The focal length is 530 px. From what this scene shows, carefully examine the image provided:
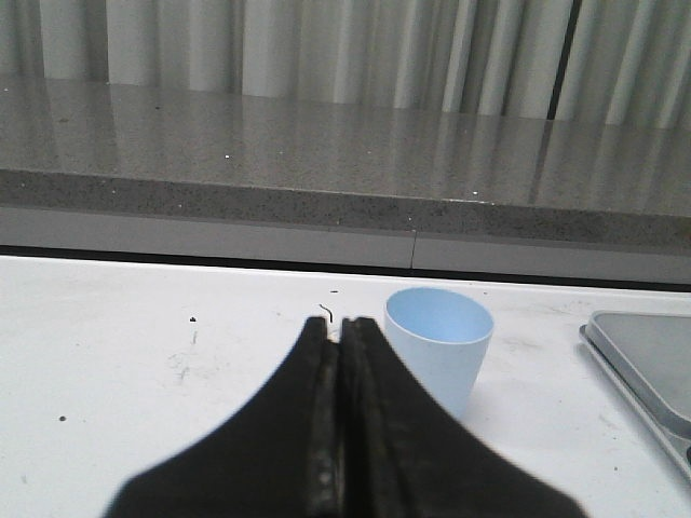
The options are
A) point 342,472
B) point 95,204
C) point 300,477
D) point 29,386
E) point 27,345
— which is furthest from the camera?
point 95,204

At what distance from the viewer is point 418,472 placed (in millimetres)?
64

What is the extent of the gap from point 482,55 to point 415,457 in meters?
1.19

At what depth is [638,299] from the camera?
0.60 meters

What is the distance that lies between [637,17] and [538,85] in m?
0.23

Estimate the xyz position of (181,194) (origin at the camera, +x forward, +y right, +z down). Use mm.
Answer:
(558, -173, -42)

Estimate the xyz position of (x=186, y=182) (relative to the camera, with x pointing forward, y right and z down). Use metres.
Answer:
(0.553, -0.167, -0.054)

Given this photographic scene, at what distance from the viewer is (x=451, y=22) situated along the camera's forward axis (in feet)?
3.64

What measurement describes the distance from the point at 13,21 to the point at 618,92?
1278 millimetres

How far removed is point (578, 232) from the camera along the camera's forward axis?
1.927 feet

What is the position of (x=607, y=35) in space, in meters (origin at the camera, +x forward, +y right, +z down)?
(1.136, 0.555, -0.425)

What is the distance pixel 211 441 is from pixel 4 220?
0.60m

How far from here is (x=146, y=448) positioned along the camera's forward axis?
0.34 m

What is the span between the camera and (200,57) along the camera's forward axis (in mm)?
1113

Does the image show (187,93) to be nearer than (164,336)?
No

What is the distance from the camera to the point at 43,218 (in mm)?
565

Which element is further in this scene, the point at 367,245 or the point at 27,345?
the point at 367,245

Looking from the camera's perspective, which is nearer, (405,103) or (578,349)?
(578,349)

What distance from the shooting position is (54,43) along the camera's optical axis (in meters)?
1.09

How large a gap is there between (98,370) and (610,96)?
1.16 m

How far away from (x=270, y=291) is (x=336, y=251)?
0.09m

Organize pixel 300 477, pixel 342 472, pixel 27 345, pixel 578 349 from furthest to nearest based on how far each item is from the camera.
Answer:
pixel 578 349 > pixel 27 345 > pixel 342 472 > pixel 300 477

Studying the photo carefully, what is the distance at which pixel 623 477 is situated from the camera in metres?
0.35
